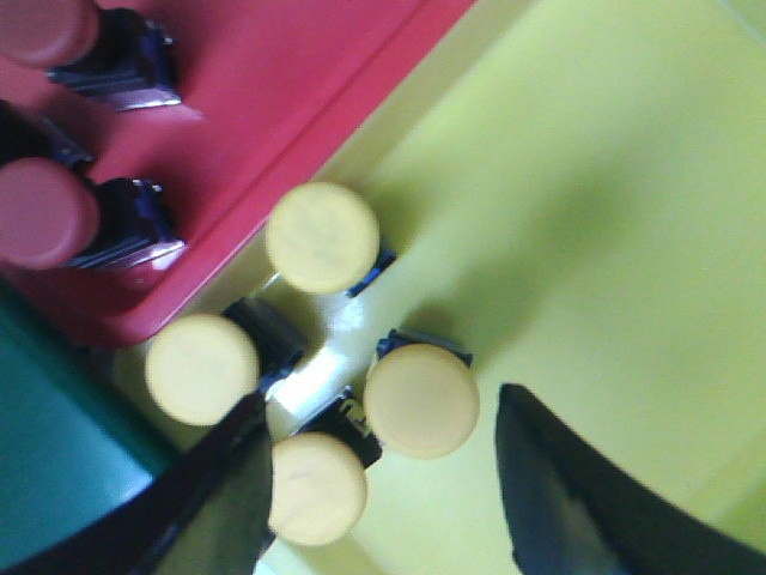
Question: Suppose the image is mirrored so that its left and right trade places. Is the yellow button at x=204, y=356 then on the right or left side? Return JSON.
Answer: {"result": "right"}

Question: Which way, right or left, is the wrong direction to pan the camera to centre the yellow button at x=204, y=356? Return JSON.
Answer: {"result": "right"}

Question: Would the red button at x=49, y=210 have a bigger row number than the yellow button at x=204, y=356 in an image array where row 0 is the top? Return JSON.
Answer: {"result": "no"}

